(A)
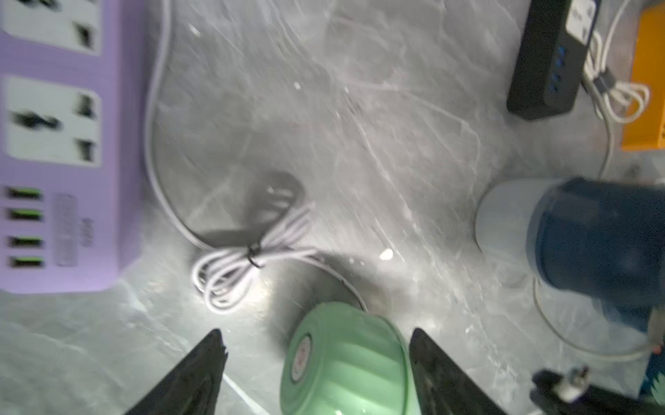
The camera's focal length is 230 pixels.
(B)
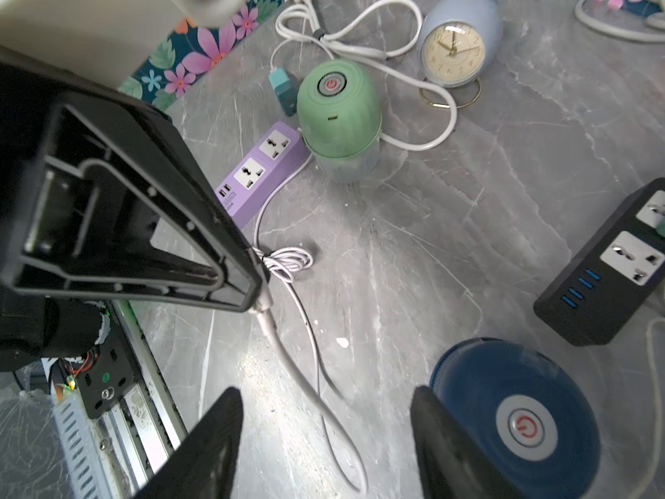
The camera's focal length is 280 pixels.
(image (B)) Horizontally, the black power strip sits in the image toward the right.
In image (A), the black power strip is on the right.
